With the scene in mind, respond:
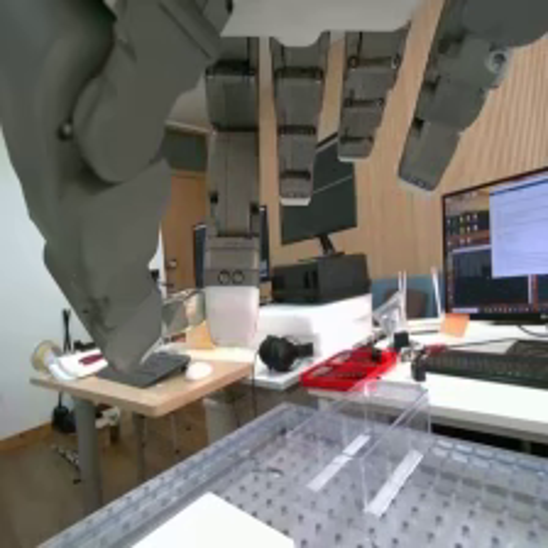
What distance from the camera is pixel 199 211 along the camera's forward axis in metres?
4.655

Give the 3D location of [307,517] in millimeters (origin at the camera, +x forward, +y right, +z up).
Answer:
(366, 33, -203)

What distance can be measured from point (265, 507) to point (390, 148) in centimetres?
295.0

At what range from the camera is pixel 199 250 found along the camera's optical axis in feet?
7.116

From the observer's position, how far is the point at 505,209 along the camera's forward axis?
3.265ft

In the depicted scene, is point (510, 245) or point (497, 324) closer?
point (510, 245)

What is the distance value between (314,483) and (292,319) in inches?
38.05

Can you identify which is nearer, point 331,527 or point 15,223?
point 331,527

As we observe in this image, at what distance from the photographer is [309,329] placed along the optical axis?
51.08 inches

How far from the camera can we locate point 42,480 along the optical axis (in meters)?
2.461

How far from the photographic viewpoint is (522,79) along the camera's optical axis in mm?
2285

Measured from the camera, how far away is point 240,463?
49.7 centimetres

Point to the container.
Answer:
(214, 527)

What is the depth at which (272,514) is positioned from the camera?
378 mm

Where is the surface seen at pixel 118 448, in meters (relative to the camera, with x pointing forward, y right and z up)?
(2.763, -1.318, -1.101)

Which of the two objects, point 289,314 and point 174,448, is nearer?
point 289,314

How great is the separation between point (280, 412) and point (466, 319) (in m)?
0.720

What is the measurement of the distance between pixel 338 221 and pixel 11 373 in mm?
3387
